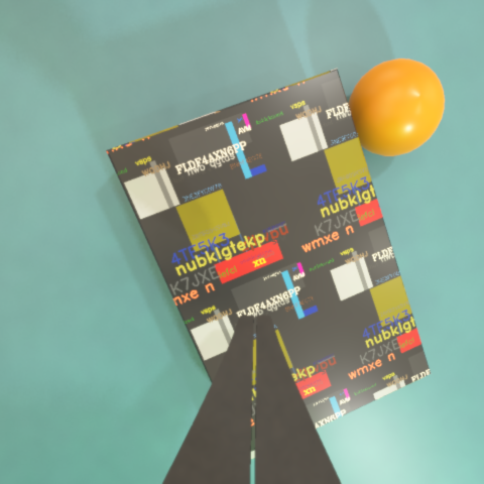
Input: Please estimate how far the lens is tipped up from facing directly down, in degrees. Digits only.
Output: 10
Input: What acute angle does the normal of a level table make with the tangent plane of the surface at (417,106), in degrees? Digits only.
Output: 81
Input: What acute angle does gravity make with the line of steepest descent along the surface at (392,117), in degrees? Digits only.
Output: 54
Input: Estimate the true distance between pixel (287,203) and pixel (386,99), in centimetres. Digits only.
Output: 6
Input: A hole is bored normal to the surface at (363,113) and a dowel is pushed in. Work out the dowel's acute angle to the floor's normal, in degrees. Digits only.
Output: 68
